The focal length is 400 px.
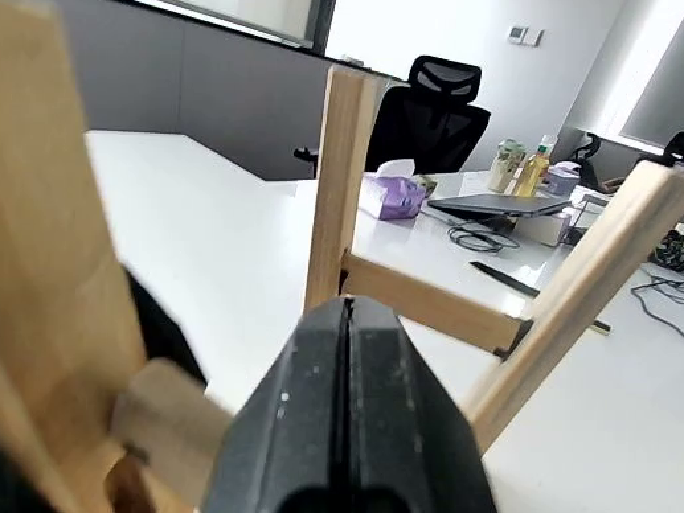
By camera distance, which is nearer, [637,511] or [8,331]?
[8,331]

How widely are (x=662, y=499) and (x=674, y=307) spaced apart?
1.775ft

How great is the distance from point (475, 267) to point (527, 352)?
0.48 metres

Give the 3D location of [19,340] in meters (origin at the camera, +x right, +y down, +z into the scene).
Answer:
(-0.058, 0.015, 0.074)

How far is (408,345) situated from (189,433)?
0.06m

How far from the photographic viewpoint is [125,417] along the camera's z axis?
9.4 cm

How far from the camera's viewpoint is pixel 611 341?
0.52 metres

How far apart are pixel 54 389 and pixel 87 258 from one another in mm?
27

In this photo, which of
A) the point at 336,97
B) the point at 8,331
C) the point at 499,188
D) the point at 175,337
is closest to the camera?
the point at 8,331

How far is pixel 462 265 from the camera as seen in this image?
2.134 ft

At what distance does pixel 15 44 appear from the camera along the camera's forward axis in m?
0.07

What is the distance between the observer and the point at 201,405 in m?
0.10

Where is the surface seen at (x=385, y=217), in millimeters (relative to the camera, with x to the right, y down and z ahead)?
(82, -73, 756)

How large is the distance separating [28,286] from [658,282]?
1.01 metres

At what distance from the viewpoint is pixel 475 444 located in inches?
2.46

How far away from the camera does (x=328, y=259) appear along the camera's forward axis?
0.669ft

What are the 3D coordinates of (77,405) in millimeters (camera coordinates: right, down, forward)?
(-55, 31, 85)

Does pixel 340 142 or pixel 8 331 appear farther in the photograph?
pixel 340 142

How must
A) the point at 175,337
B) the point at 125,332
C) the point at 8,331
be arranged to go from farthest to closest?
the point at 175,337, the point at 125,332, the point at 8,331

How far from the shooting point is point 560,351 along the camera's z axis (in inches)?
7.21

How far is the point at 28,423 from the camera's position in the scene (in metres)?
0.08

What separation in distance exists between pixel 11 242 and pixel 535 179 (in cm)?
122.4

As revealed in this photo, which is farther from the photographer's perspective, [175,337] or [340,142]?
[340,142]
